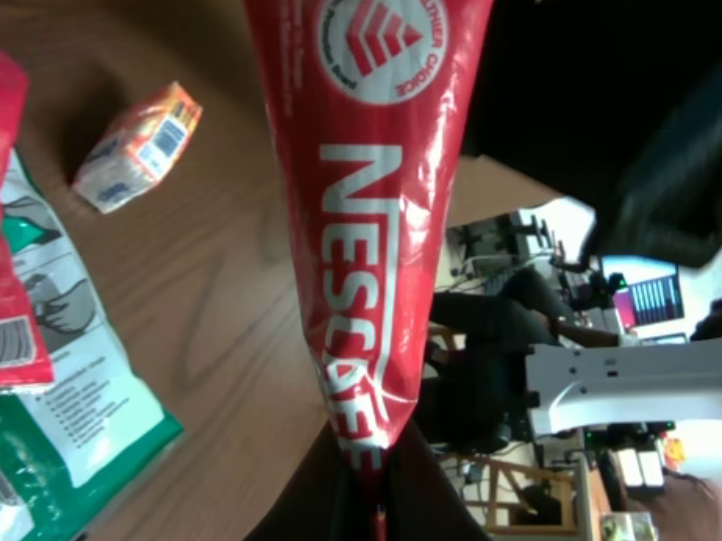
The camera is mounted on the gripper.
Prompt: What is the real-world size of the packet at <128, 164> at its longest in m? No need to be exact. Return JSON.
Response: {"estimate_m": 0.08}

